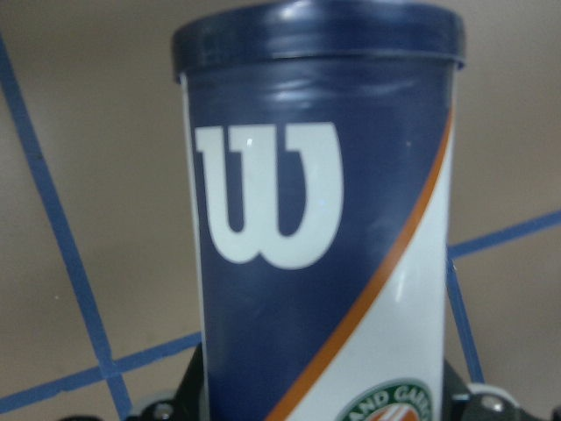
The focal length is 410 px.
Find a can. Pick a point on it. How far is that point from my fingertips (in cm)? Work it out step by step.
Where the fingertips would meet: pixel (312, 358), depth ≈ 16.0 cm
Can: pixel (318, 107), depth ≈ 8.2 cm
Forward = object depth − fingertip depth = 8.2 − 16.0 = -7.8 cm
Right of the fingertips ≈ -0.5 cm
Down from the fingertips ≈ -7.9 cm
Straight-line distance = √(forward² + right² + down²) = √((-7.8)² + (-0.5)² + (-7.9)²) = 11.1 cm
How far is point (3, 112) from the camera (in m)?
0.249
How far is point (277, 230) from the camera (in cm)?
8.8
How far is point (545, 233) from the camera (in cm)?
31.1
